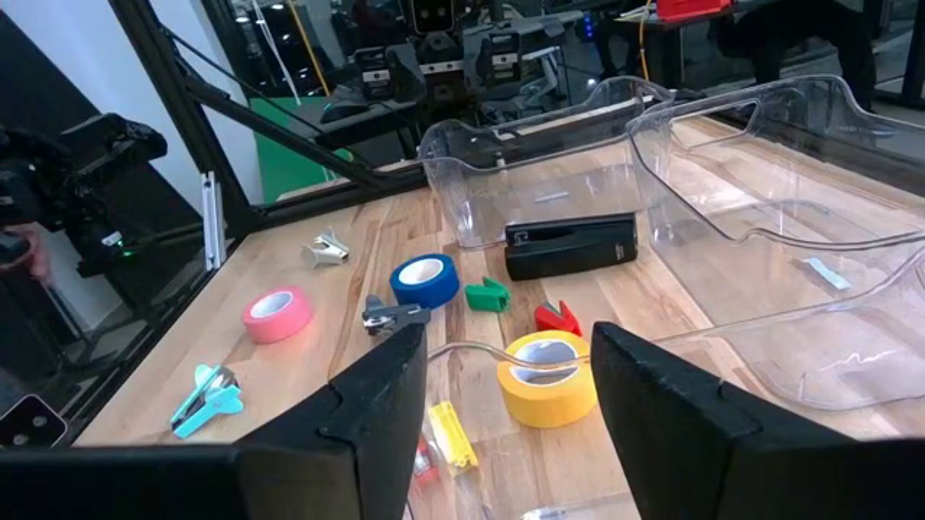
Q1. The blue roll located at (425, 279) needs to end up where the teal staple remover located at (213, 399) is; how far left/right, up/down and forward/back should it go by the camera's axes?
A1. Left by 6.1 in, down by 3.5 in, back by 3.3 in.

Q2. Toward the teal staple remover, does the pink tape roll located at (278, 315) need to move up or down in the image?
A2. Down.

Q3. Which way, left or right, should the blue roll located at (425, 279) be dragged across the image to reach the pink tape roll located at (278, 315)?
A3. Left.

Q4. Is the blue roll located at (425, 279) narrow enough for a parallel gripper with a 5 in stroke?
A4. Yes.

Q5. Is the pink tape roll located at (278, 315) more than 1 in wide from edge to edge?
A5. Yes.

